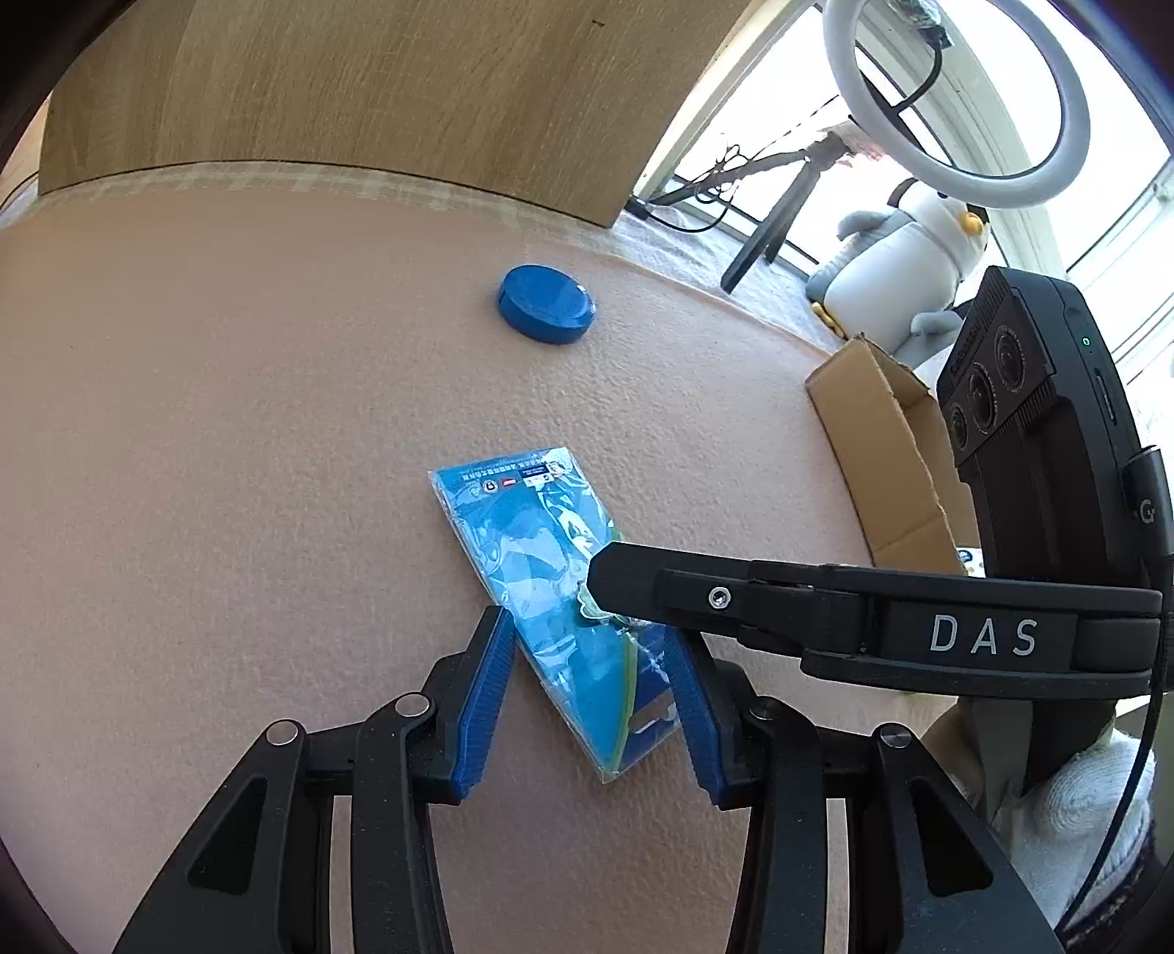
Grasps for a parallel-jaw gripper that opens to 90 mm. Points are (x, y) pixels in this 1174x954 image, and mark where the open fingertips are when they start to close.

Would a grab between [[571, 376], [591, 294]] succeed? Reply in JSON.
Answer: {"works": false, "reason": "slips"}

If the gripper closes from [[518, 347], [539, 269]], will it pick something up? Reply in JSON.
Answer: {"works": true}

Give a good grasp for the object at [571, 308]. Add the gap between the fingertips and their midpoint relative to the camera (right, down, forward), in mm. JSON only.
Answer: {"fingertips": [[481, 280], [604, 338]], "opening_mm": 71, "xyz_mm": [-24, -98, 214]}

